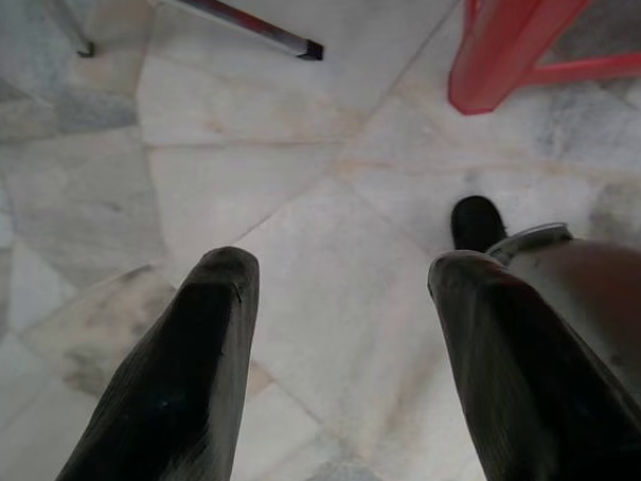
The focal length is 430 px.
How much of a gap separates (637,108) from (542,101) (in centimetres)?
12.2

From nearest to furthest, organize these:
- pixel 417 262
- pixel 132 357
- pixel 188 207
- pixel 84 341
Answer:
pixel 132 357 → pixel 417 262 → pixel 188 207 → pixel 84 341

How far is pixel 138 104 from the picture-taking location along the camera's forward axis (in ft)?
2.394

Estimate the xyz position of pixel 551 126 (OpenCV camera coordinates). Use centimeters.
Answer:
(32.9, -16.2, 61.6)

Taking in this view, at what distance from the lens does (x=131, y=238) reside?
2.472 feet

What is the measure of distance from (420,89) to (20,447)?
1029 millimetres

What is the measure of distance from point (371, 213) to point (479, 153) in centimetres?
18.0

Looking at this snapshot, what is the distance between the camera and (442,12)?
624mm

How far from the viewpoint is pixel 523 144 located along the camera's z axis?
24.55 inches

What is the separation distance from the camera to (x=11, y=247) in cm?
82.7

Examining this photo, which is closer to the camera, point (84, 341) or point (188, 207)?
point (188, 207)

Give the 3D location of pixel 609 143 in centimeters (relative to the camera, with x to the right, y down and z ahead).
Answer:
(40.5, -13.6, 60.5)

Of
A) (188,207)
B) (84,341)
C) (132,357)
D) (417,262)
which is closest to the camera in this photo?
(132,357)

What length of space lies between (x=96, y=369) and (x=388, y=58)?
74.4 cm

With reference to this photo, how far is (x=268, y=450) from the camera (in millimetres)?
732

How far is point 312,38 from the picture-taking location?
661 mm

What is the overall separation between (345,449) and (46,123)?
0.777 meters

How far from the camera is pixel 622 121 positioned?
0.599 metres

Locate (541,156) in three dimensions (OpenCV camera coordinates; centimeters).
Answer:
(31.8, -12.1, 62.1)

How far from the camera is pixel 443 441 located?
0.663 m

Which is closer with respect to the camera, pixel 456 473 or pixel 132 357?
pixel 132 357

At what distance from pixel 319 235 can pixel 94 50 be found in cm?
50.6

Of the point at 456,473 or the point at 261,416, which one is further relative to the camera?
the point at 261,416
